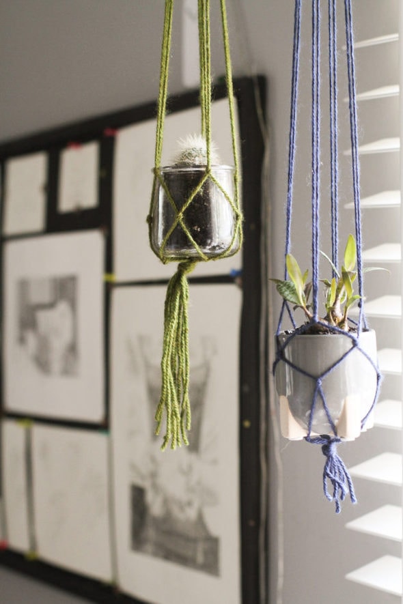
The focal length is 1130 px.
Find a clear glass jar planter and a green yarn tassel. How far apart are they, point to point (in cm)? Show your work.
Clear glass jar planter: at (196, 216), depth ~ 98.6 cm
Green yarn tassel: at (175, 361), depth ~ 103.4 cm
Offset in the image plane ~ 13.0 cm
Depth offset = 103.4 - 98.6 = 4.8 cm
Distance = sqrt(offset in the image plane**2 + depth offset**2) = sqrt(13.0**2 + 4.8**2) = 13.9 cm
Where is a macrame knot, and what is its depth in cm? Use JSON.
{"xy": [334, 471], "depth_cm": 97.5}
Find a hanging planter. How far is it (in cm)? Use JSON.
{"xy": [324, 357], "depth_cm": 95.6}
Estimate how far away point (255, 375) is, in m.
1.48
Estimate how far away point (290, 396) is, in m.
0.97
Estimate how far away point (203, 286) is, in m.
1.55
